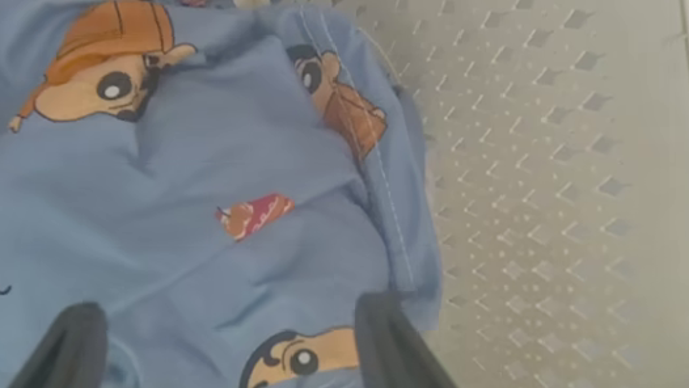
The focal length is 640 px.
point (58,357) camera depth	0.08 m
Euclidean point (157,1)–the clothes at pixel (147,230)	0.07 m
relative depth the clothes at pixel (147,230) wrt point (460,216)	-0.09 m
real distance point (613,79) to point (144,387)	0.14 m
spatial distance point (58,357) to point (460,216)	0.17 m
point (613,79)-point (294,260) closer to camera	Point (294,260)
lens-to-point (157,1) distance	0.17 m
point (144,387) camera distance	0.15 m
